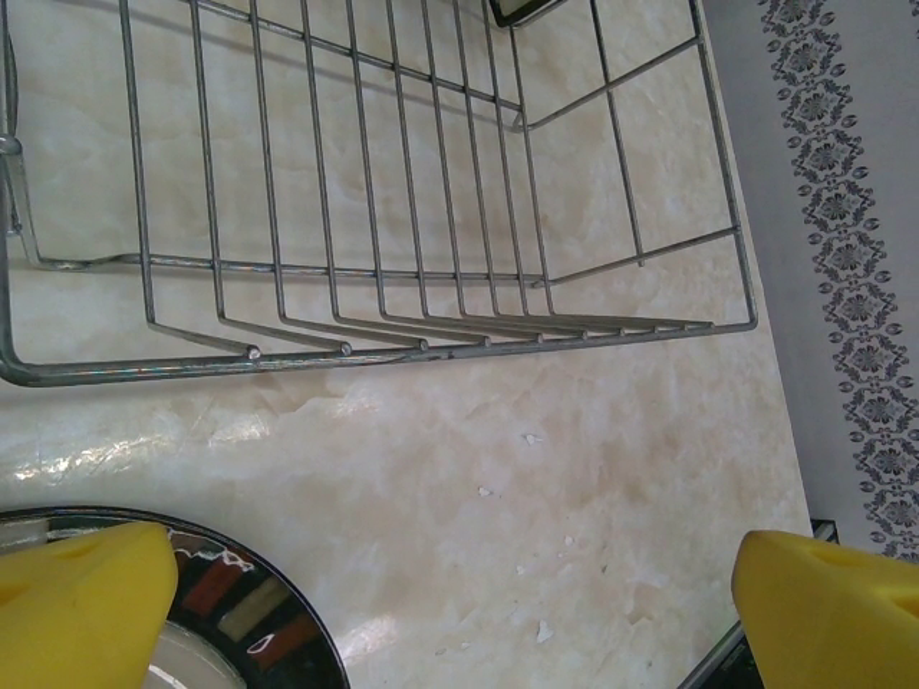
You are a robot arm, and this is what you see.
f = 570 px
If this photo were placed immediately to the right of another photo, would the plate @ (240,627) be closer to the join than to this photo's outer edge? Yes
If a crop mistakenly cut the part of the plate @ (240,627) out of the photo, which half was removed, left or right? Left
